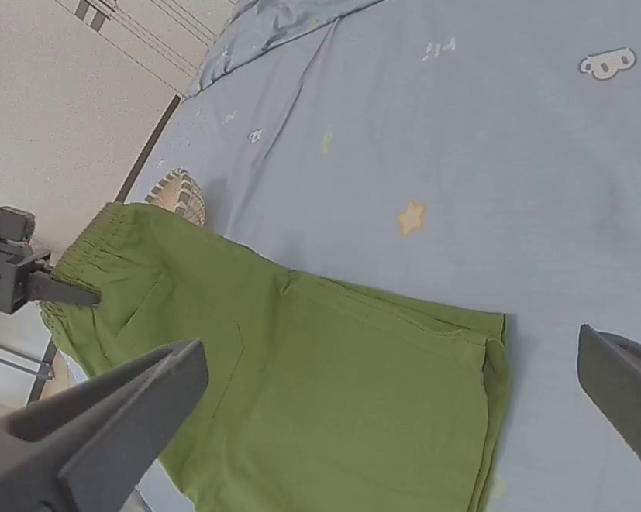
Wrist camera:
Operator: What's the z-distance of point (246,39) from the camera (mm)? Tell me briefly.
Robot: It's roughly 991 millimeters from the lens.
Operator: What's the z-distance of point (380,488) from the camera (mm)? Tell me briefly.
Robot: It's roughly 293 millimeters from the lens.
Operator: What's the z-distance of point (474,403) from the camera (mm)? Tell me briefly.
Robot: It's roughly 259 millimeters from the lens.
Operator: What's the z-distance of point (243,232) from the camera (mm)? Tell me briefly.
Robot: It's roughly 607 millimeters from the lens.
